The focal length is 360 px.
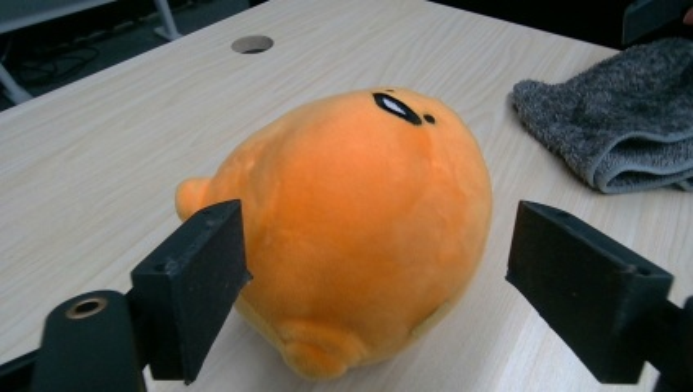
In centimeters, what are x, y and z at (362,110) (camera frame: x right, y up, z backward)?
(0.6, 3.5, -14.4)

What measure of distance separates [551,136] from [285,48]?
297mm

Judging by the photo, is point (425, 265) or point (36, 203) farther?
point (36, 203)

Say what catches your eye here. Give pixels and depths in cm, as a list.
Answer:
- orange plush (352, 227): 12.4 cm

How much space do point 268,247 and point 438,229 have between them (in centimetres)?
6.4

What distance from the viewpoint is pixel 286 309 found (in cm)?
12.3

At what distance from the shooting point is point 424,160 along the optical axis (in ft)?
0.464

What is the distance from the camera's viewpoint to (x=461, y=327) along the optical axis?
19.6 cm

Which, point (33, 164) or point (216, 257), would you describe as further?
point (33, 164)

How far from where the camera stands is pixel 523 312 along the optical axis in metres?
0.201

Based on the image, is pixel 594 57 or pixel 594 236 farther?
pixel 594 57

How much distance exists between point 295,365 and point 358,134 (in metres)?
0.085

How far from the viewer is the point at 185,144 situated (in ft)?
0.981

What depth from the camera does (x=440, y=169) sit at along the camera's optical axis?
0.144 metres

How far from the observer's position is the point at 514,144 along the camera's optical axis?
0.981 ft

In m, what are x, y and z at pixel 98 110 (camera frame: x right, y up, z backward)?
(-0.234, 0.081, -0.332)

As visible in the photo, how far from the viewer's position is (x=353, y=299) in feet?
0.401

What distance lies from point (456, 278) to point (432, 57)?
0.323m
